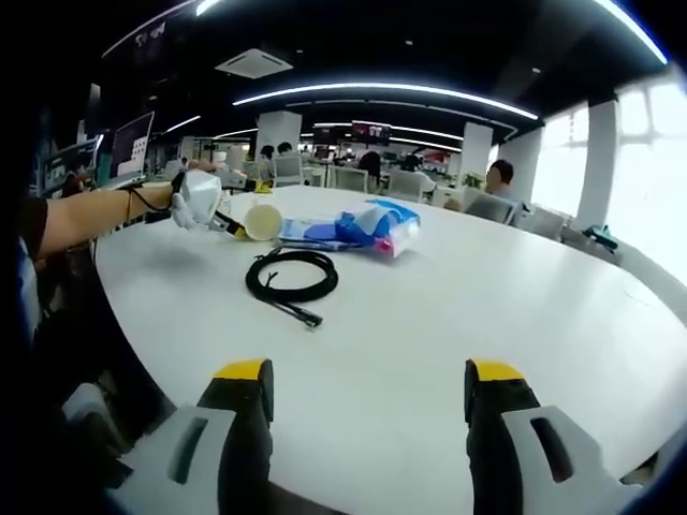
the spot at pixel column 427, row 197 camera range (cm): 294
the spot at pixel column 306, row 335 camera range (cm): 21
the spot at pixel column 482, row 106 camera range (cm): 329
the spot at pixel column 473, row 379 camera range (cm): 8
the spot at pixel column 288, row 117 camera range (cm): 446
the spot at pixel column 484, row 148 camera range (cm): 416
